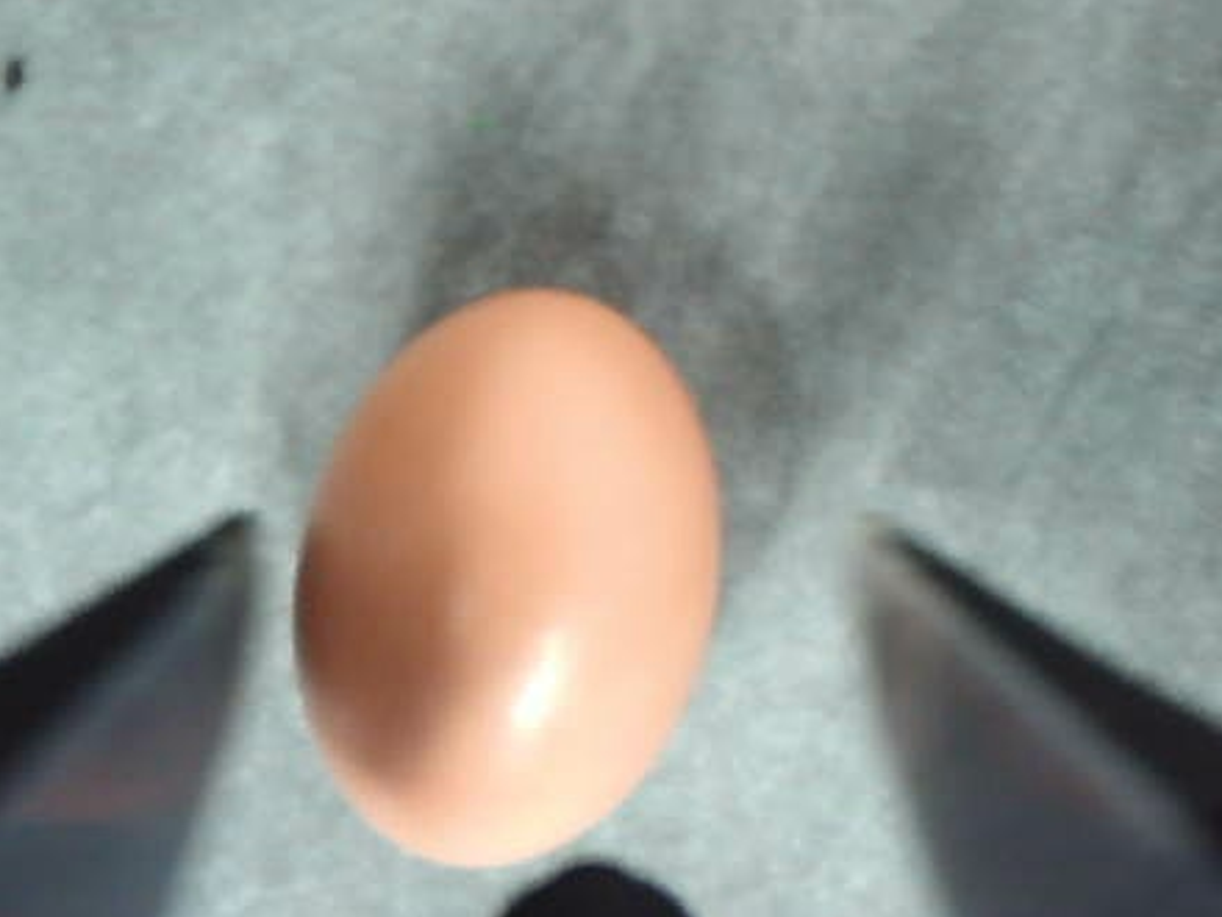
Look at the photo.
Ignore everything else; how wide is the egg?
1.6 inches.
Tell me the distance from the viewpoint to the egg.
4.5 inches.
